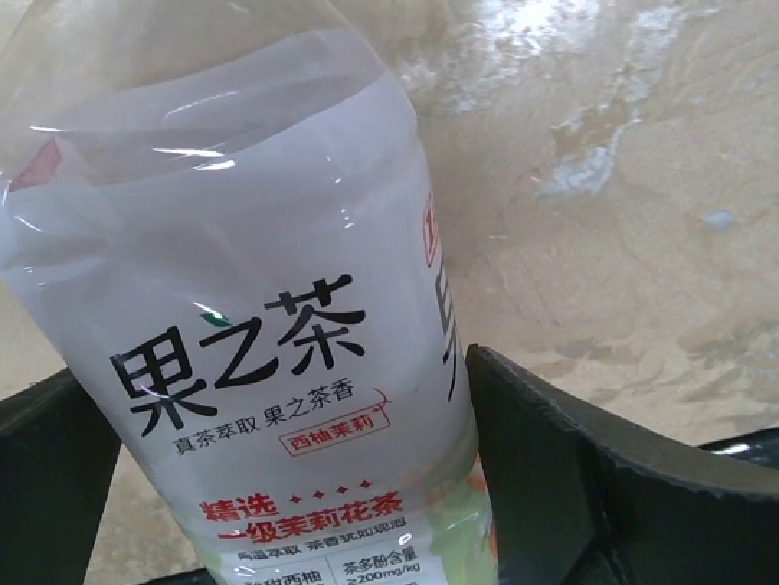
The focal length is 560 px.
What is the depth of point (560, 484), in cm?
8.9
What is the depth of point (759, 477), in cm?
6.5
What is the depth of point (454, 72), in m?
0.147
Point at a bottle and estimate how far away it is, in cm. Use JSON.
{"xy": [206, 213], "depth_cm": 9.1}
